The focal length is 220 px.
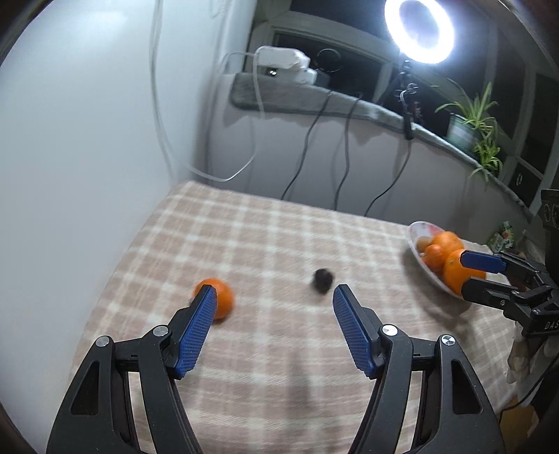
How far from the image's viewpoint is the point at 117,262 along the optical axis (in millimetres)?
191

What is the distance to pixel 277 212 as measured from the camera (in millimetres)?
322

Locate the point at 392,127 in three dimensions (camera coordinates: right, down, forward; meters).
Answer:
(0.277, -0.248, 0.410)

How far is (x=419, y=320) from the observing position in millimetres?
209

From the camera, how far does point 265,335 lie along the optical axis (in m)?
0.175

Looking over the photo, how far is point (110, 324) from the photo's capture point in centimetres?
14.0

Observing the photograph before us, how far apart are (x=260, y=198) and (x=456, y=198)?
64.6cm

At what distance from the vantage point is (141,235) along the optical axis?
231 mm

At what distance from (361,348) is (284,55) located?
49.8 cm

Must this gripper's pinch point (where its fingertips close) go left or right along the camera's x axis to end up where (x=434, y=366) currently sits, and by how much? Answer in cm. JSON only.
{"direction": "right", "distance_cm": 6.3}

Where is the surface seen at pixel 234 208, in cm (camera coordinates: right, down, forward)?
(-6.0, -3.5, 31.0)

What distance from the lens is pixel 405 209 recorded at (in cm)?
56.0

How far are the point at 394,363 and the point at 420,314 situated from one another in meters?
0.226

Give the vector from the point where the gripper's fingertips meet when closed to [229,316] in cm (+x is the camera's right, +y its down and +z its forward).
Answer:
(-4.2, 4.3, 5.4)

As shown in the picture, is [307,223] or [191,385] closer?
[191,385]

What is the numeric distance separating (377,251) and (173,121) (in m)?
0.365

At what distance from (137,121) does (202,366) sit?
9.88 inches

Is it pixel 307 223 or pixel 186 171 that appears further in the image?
pixel 186 171

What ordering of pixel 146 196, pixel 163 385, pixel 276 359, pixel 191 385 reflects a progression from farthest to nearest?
1. pixel 146 196
2. pixel 276 359
3. pixel 191 385
4. pixel 163 385

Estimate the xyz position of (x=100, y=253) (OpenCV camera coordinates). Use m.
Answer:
(-0.172, 0.020, 0.159)

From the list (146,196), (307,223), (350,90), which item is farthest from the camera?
(350,90)

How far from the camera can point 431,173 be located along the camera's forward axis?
47.5cm

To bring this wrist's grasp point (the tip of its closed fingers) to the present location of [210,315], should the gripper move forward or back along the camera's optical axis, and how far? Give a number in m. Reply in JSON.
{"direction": "back", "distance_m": 0.025}

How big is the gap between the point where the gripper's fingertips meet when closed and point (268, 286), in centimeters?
9.2

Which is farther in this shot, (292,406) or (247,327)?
(247,327)

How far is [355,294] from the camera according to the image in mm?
229

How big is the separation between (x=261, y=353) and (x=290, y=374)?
0.101 ft
